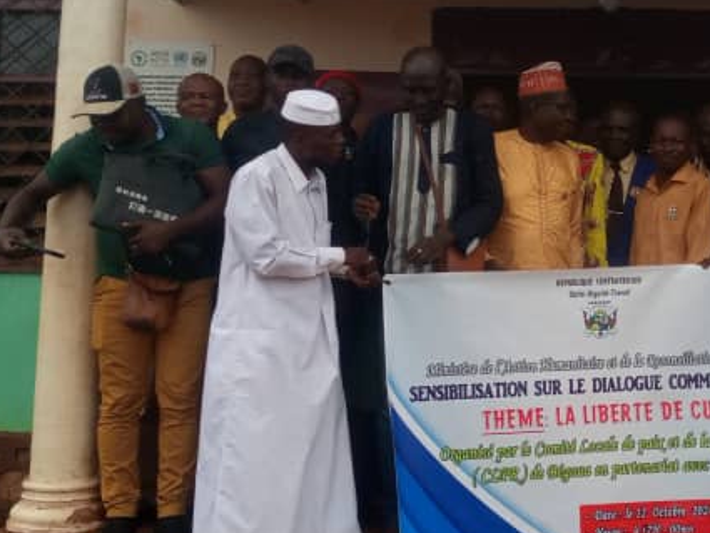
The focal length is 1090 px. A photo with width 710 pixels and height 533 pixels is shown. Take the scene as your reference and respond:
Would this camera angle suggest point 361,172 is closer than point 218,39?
Yes

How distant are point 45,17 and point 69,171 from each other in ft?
9.52

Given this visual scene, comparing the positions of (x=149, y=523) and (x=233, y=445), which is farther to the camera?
(x=149, y=523)

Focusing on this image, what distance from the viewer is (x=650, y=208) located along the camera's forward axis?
4.20 m

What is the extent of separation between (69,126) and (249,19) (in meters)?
2.51

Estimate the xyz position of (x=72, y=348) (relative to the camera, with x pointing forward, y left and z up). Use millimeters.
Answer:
(4209, 992, -282)

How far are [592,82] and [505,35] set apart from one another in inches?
22.7

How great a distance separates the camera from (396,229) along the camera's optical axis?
4.04 m

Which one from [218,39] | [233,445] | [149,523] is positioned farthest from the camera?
[218,39]

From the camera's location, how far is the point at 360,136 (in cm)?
528

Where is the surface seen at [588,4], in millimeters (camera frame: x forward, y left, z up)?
(6208, -1363, 1540)

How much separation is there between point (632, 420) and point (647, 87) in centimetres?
289

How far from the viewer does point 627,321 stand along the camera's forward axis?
12.5 feet

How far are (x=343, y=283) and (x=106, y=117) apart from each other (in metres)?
1.01

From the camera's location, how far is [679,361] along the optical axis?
3807mm

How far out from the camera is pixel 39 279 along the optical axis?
6636 mm

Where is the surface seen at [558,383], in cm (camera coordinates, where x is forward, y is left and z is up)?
(386, -72, -42)

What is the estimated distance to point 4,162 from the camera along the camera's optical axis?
6.64 m

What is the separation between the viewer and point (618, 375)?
3.84 m

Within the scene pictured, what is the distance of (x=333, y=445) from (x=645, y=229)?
1473 millimetres

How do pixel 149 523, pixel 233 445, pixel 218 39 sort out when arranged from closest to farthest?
pixel 233 445 → pixel 149 523 → pixel 218 39

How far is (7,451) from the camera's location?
659 cm
